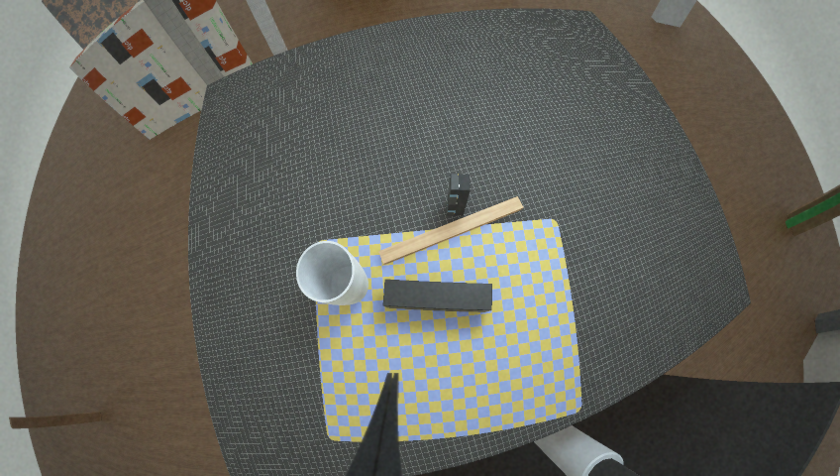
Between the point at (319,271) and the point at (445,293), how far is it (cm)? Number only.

18.5

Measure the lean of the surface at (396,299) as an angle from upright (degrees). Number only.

90

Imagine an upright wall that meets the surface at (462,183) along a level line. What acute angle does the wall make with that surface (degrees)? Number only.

90

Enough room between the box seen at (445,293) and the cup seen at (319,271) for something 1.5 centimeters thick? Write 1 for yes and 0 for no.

1

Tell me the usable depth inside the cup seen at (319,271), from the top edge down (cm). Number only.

11.8

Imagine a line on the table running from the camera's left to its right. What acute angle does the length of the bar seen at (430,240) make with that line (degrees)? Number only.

22

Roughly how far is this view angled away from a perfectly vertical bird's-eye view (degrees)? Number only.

17

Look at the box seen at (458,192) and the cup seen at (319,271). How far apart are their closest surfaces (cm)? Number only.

15.8

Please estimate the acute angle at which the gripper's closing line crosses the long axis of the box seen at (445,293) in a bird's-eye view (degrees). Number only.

4

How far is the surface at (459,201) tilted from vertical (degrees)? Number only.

0

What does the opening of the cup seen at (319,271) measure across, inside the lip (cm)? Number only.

7.2

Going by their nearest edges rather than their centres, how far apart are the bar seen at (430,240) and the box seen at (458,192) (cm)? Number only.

0.6

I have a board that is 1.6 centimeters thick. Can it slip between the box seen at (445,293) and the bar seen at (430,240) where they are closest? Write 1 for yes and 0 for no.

1

